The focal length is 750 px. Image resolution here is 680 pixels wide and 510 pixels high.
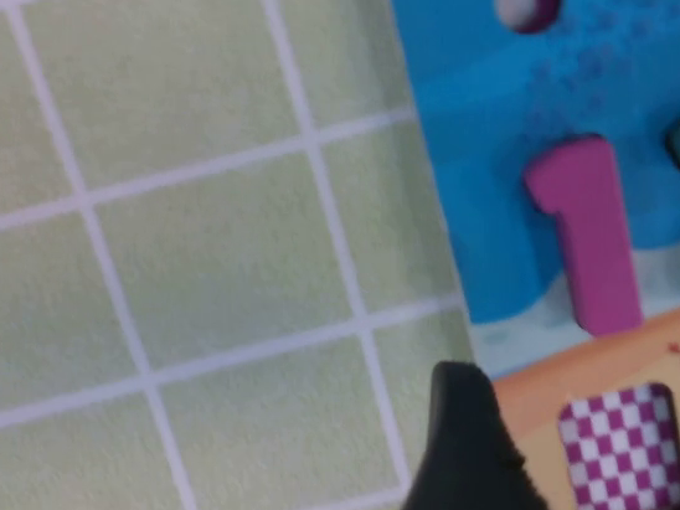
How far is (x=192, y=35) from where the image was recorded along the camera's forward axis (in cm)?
15.0

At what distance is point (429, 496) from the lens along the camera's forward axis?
0.07m

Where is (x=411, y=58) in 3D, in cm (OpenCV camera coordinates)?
(1.4, -3.8, 14.5)

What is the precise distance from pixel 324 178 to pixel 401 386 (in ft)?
0.16

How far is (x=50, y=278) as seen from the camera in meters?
0.16

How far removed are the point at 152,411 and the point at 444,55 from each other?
97 mm

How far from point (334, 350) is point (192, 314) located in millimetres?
31

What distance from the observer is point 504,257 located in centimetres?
15.2

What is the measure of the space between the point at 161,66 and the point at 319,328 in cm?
6.2

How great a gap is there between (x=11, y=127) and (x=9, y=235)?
22 mm

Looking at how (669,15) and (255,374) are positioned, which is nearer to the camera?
(669,15)

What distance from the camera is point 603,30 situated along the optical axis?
144mm

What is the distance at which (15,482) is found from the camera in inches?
6.66

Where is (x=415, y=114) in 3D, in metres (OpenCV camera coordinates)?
(0.015, -0.028, 0.153)

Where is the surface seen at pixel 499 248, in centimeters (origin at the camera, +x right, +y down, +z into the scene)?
(3.2, -0.1, 15.2)

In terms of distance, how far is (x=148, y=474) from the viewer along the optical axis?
0.17 metres

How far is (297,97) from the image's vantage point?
0.15 meters

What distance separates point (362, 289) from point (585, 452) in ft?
0.19

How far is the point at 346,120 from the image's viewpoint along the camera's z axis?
0.502ft
